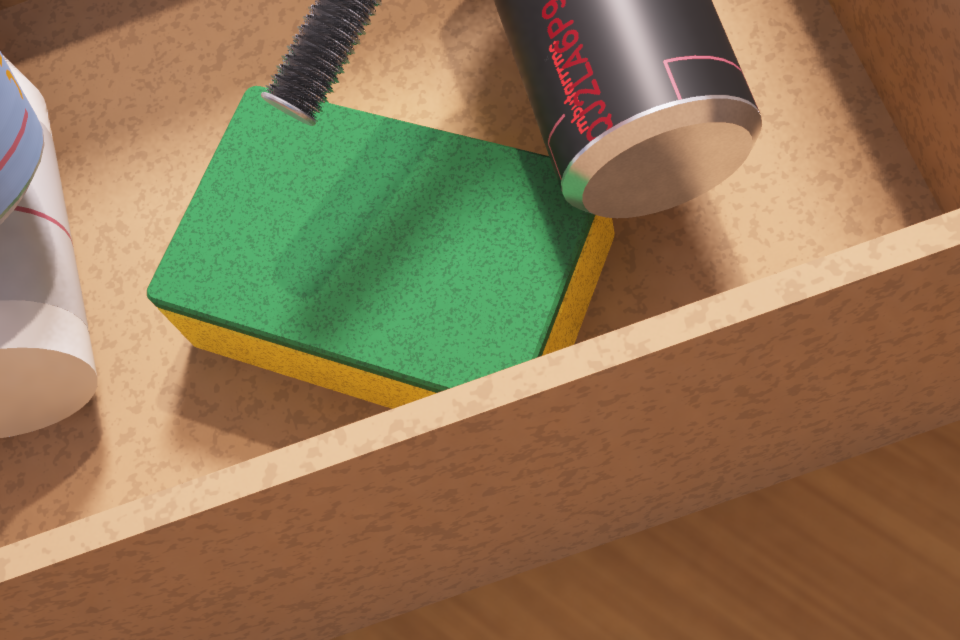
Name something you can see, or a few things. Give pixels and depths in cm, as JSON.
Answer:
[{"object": "sponge", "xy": [377, 254], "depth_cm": 36.3}]

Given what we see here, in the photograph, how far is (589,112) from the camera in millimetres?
318

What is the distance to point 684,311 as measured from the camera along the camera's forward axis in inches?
9.99

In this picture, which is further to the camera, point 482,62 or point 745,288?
point 482,62

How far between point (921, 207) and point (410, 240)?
0.147 metres

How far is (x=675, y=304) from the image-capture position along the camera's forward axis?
38.1cm

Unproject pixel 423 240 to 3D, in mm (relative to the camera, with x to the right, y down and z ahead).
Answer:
(-15, -22, 362)

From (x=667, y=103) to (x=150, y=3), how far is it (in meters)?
0.226

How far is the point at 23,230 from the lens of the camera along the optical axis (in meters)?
0.377

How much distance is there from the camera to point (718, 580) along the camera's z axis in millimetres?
351

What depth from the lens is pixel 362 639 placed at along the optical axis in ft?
1.185

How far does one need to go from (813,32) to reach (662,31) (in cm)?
11.1

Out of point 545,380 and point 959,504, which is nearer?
point 545,380

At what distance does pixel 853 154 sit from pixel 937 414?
0.284 ft

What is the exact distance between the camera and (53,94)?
452 millimetres

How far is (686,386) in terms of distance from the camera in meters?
0.273

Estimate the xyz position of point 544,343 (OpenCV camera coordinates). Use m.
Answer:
(0.017, 0.006, 0.347)

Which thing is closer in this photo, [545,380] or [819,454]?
[545,380]
